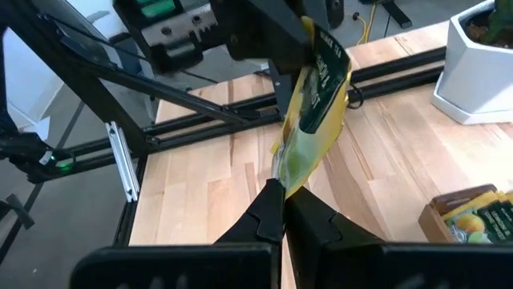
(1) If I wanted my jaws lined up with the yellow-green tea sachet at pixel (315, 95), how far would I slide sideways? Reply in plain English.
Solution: The sideways correction needed to align the end effector with the yellow-green tea sachet at pixel (315, 95) is 10mm to the right.
